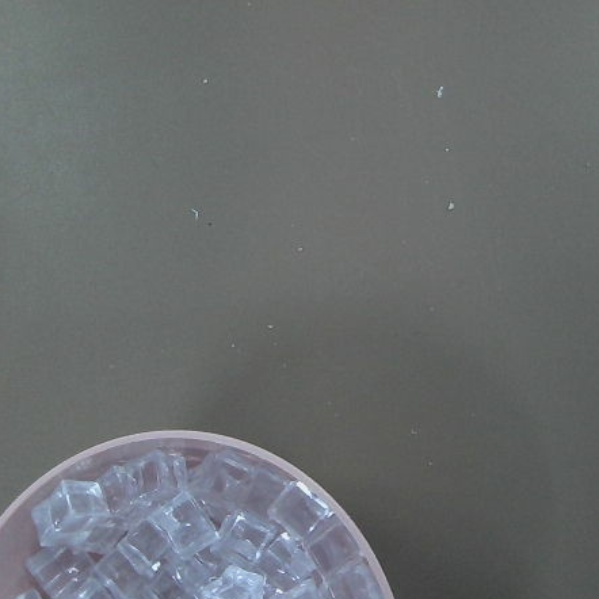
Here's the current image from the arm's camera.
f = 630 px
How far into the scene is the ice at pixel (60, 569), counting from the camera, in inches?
About 11.7 inches

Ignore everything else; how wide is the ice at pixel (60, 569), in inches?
About 1.0 inches

